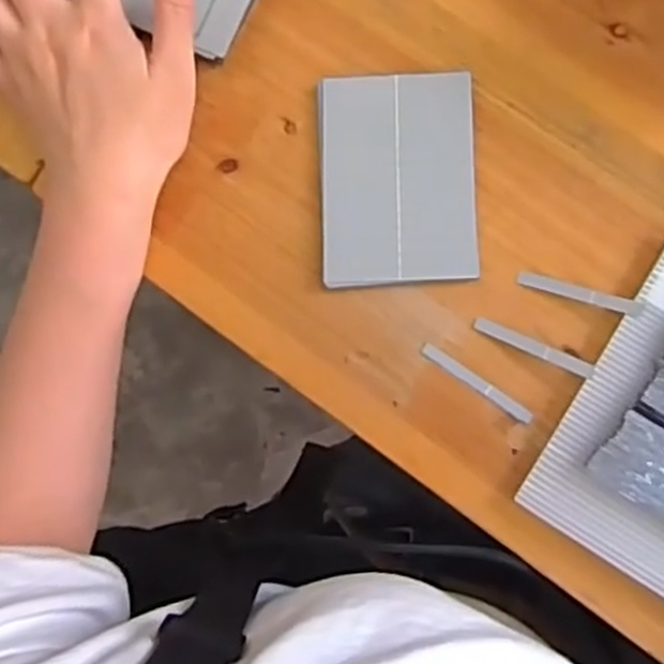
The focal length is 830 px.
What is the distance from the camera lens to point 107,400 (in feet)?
1.495

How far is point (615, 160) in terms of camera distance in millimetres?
411

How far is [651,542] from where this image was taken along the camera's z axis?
38.0 cm

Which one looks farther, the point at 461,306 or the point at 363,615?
the point at 461,306

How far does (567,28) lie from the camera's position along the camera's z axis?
41.4cm

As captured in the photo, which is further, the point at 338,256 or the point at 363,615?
the point at 338,256

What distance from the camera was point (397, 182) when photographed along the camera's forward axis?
16.61 inches

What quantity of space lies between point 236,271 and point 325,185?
6.5 cm

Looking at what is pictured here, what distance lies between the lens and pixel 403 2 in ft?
1.424

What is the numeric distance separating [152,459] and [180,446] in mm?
47

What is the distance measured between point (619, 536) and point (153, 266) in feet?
0.890

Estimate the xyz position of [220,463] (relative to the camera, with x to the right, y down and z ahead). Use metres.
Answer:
(-0.156, 0.186, 1.216)

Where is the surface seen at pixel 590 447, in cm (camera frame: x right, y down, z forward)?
(12.4, 5.5, 38.8)

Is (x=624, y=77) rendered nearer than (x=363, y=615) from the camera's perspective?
No

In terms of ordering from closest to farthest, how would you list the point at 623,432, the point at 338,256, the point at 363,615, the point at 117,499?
the point at 363,615, the point at 623,432, the point at 338,256, the point at 117,499

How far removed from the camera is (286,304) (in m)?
0.434

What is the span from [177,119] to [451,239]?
151 millimetres

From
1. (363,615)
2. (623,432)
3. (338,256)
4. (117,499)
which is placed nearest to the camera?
(363,615)

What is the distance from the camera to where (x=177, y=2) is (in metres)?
0.409

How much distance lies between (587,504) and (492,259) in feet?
0.422

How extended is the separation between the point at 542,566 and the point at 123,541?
25.6cm

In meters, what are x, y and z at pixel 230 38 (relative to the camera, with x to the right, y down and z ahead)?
(-0.053, -0.156, 0.437)

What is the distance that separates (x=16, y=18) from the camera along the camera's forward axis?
0.418m
